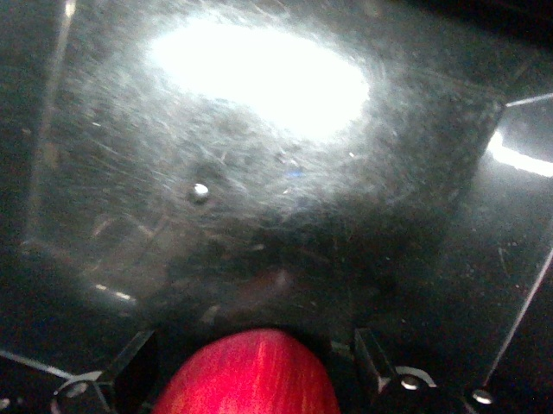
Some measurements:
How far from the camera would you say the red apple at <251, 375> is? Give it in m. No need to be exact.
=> 0.12 metres
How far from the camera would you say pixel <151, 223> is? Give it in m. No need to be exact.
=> 0.15 metres
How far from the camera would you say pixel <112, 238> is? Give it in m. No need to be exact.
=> 0.15 metres
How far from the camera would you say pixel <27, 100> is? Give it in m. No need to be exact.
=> 0.14 metres
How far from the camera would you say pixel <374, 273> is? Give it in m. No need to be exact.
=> 0.14 metres
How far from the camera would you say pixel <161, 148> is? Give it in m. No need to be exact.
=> 0.14 metres
